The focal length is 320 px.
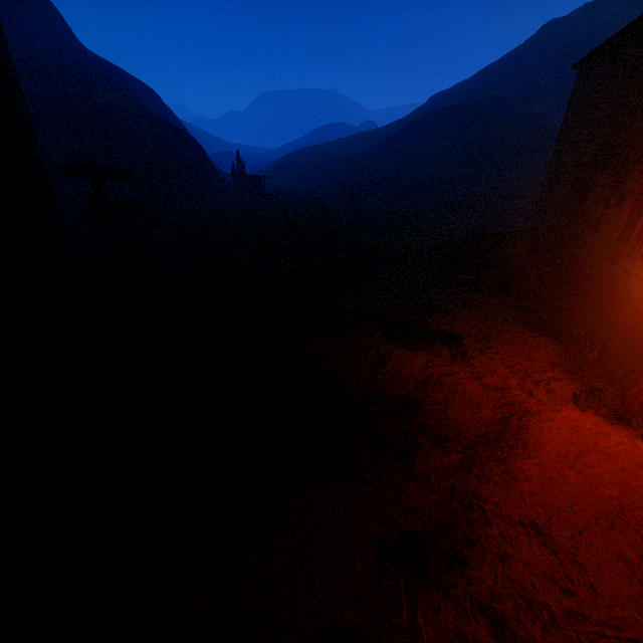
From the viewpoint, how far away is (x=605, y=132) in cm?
959

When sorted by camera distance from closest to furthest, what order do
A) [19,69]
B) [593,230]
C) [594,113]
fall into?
1. [593,230]
2. [594,113]
3. [19,69]

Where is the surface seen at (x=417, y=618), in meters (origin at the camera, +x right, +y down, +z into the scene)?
(0.83, 2.56, 2.77)

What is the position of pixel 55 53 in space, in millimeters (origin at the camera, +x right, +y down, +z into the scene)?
(-26230, -26429, 31734)

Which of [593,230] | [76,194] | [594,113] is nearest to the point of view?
[593,230]

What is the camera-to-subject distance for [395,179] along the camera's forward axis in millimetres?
35781

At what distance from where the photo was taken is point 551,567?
3.18 m

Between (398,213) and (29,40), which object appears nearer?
(398,213)

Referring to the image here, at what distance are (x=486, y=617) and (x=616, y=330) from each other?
7.82 meters

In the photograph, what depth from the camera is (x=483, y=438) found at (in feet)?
15.3

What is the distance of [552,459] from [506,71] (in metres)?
56.7

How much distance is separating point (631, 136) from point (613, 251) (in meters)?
3.03

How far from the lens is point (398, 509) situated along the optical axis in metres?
3.65

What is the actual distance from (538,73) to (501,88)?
12.8 feet

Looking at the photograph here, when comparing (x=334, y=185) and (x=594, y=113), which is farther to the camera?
(x=334, y=185)

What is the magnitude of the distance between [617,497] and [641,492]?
1.24ft

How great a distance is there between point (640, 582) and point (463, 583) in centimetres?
174

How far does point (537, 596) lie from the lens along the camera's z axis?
2.95 meters

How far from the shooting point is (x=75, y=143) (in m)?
24.0

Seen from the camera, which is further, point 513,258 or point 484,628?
point 513,258

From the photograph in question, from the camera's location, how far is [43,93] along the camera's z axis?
24672 millimetres

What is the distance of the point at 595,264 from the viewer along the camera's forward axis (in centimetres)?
891

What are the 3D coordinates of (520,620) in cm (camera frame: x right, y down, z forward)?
(173, 260, 280)
